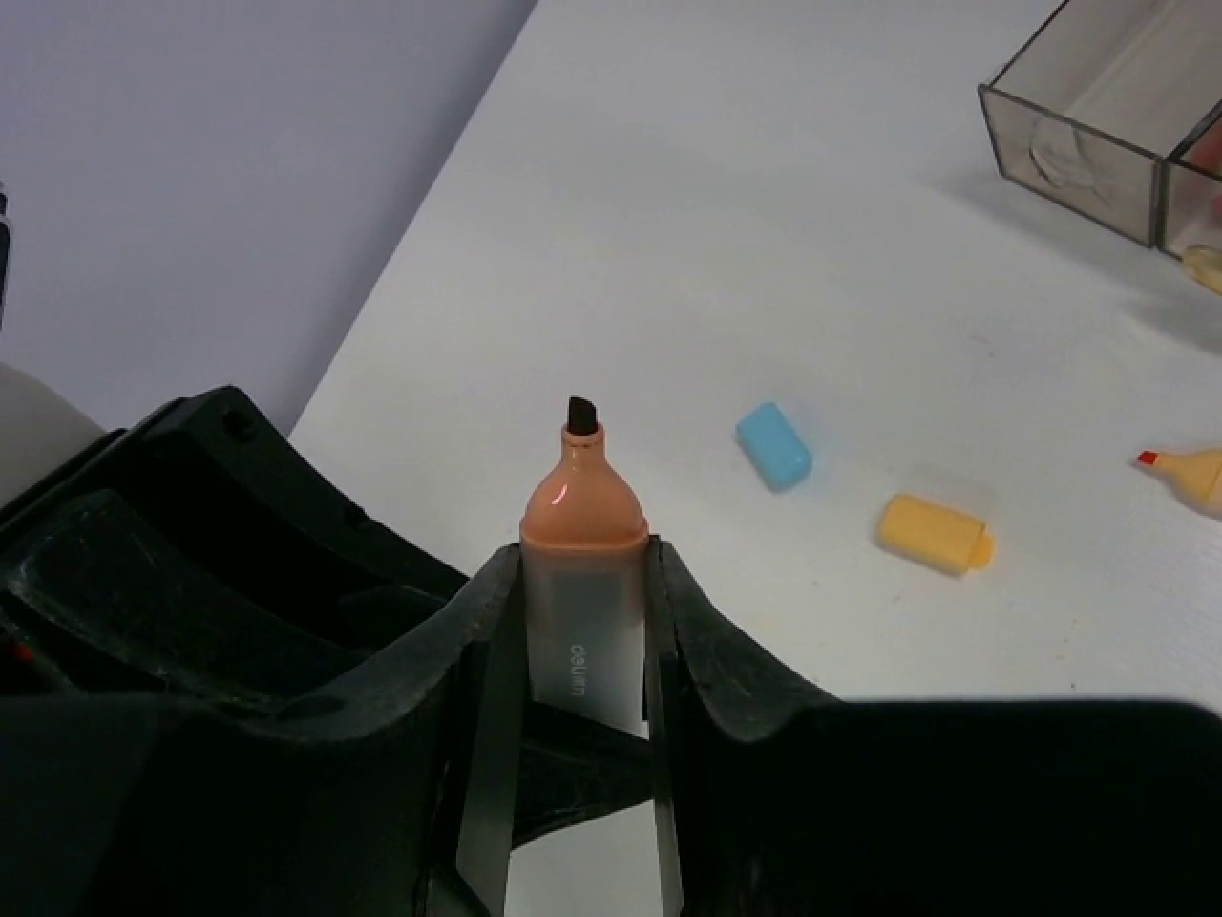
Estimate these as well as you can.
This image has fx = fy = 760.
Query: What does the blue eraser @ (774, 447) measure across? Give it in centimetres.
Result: approximately 2.5 centimetres
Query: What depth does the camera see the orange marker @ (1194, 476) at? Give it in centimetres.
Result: approximately 27.8 centimetres
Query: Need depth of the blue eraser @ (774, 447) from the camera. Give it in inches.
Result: approximately 14.5 inches
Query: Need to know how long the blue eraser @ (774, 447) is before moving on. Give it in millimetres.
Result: approximately 43 millimetres
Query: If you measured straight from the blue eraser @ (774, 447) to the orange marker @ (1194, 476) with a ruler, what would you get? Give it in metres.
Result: approximately 0.165 metres
